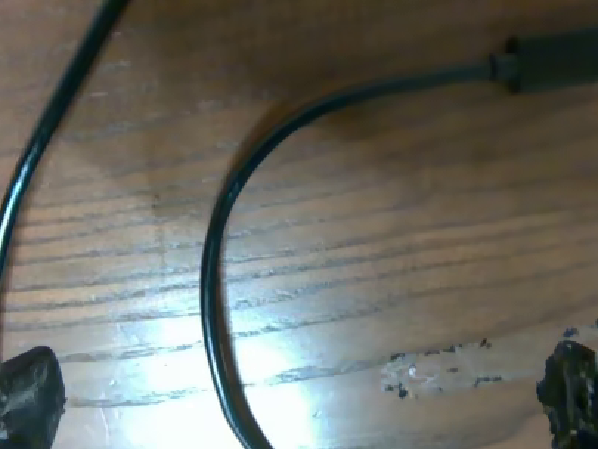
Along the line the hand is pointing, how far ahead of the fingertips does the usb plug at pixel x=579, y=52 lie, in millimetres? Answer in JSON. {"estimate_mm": 58}
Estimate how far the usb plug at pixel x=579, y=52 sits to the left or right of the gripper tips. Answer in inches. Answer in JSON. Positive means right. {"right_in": 2.9}
